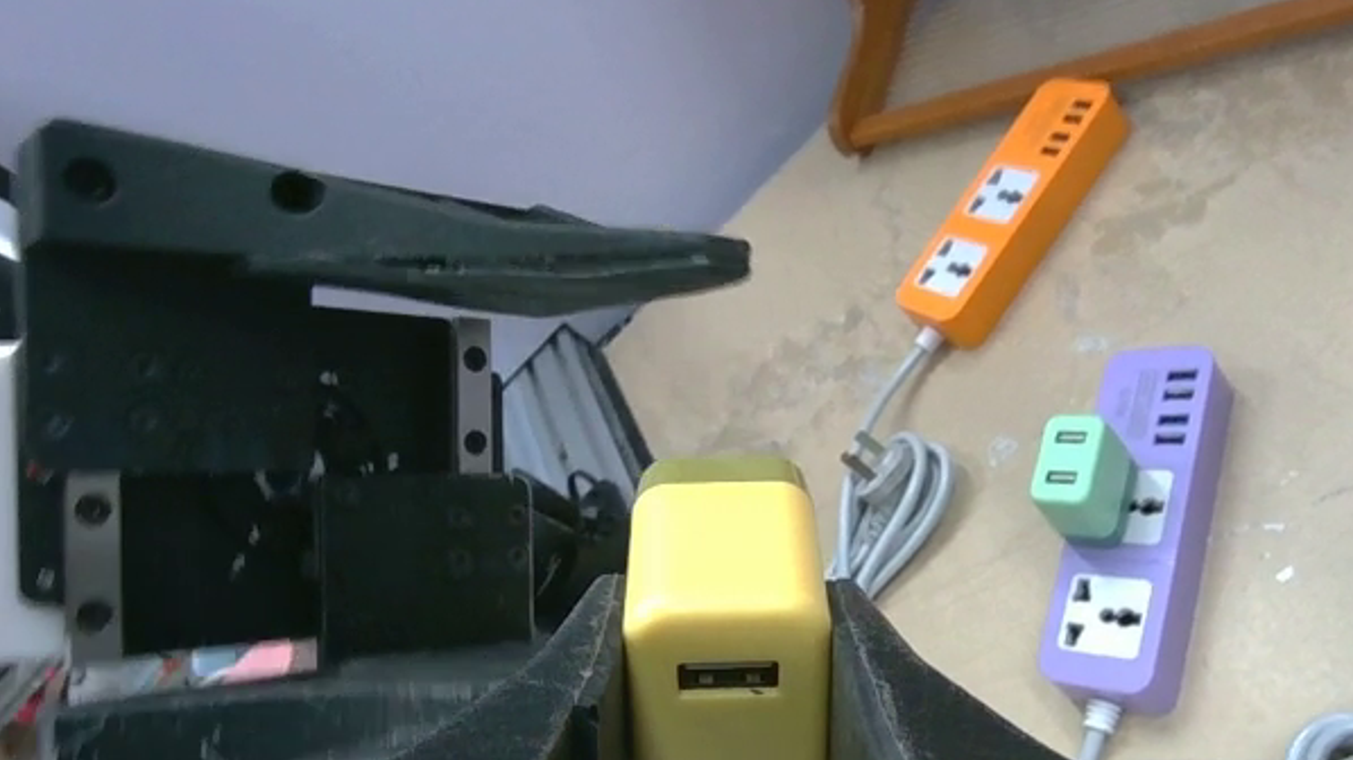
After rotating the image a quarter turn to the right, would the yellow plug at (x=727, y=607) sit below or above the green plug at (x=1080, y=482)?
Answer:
Above.
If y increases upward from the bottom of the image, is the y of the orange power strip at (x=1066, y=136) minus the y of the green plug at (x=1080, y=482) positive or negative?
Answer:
Positive.
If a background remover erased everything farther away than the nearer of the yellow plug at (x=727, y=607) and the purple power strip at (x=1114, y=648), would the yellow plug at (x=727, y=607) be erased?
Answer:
No.
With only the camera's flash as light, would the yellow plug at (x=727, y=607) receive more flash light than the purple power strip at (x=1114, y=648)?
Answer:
Yes.
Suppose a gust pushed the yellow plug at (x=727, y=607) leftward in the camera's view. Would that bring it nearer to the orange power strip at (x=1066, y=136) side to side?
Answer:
No.
